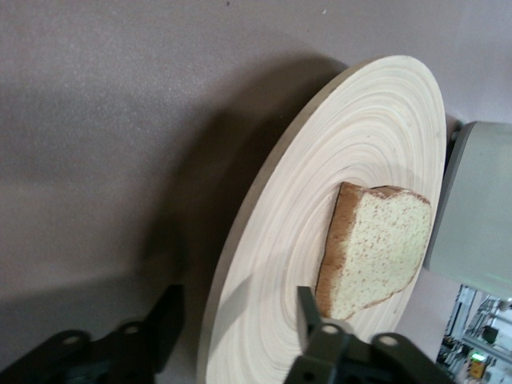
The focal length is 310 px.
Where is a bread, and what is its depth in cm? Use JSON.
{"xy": [379, 230], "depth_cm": 25.0}
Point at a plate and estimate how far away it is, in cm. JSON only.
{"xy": [372, 130], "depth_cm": 21.5}
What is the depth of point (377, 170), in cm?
25.3
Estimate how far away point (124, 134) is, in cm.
12.1
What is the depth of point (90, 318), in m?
0.13
